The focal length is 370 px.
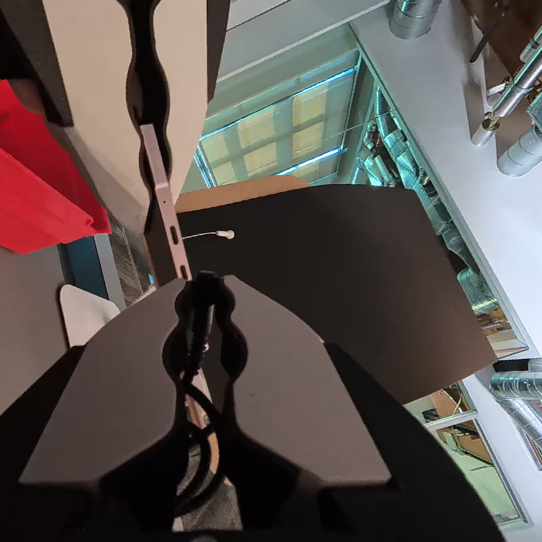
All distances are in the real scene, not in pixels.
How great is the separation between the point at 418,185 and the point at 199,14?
13.195 feet

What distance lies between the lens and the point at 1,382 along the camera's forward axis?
0.891 feet

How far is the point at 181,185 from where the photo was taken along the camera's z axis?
16.4 cm

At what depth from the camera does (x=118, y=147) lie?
131 millimetres

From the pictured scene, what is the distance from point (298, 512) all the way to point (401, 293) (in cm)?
48.6

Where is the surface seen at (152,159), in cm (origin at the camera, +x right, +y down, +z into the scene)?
(-4.9, -4.5, 14.7)

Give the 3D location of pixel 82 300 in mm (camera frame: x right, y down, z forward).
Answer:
(-252, 39, 456)

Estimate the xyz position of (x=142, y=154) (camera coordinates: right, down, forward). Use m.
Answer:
(-0.050, -0.045, 0.140)

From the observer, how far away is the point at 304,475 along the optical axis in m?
0.06

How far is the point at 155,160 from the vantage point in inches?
5.81

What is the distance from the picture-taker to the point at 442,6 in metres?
3.35

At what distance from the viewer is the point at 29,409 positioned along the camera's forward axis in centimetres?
6.8

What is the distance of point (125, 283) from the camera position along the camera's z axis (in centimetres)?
261.6

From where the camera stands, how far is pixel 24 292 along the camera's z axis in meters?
0.35

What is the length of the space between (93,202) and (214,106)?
3502 millimetres
